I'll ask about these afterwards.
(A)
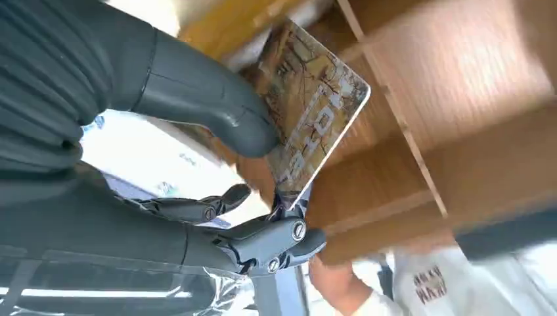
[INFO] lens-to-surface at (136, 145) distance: 24.1 centimeters
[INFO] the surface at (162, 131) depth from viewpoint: 23.6 centimeters
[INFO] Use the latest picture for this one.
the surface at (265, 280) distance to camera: 123.9 centimeters
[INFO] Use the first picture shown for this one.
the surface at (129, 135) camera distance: 23.1 centimeters
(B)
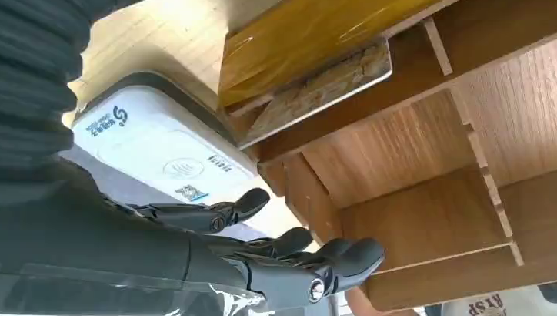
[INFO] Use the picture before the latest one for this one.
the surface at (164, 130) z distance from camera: 23.7 centimeters
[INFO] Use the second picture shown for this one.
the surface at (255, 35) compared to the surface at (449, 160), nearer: the surface at (255, 35)
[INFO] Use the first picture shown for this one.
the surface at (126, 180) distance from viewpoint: 27.1 centimeters
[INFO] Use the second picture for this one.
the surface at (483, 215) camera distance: 20.7 centimeters
